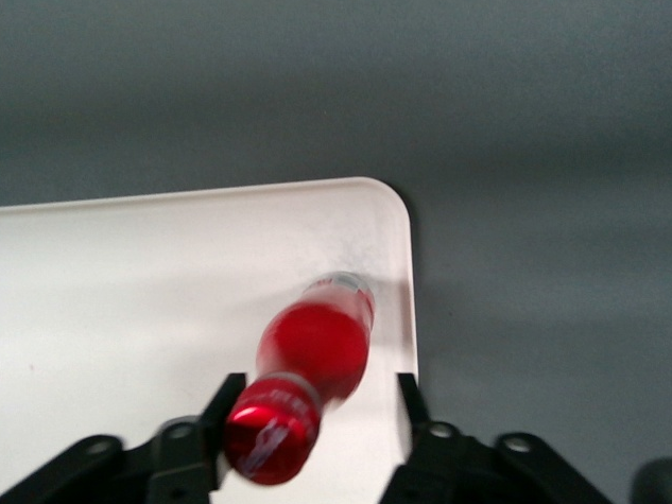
How far does the tray at (124,295) lie from the point of view of this shot? Roughly is fine. around 309 mm
What's the range from the camera to pixel (645,405)? Roughly is fine. around 285 mm
What's the range from the camera to pixel (11,157)? Roughly is fine. around 309 mm
Which is further into the scene, pixel (560,61) or the bottle at (311,368)? pixel (560,61)
pixel (466,168) further than 400 mm from cam nope
Find the real distance, not the image one, between the bottle at (311,368) and pixel (11,157). Roughly is fine. around 304 mm
